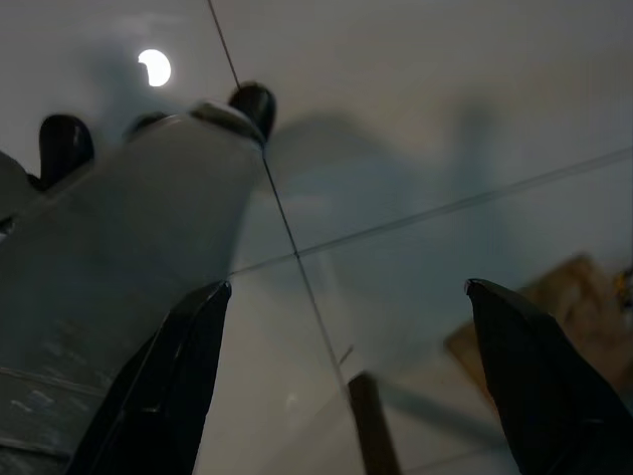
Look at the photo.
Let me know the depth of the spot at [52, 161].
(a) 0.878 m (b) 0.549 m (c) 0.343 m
(b) 0.549 m
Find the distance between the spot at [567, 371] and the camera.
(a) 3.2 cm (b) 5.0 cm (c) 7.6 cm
(c) 7.6 cm
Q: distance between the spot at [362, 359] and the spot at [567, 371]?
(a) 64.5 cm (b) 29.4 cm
(a) 64.5 cm
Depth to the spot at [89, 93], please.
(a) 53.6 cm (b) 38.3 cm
(a) 53.6 cm
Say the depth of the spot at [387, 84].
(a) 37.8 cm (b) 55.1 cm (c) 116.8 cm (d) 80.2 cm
(b) 55.1 cm
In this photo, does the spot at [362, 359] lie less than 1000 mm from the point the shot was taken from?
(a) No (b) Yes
(b) Yes
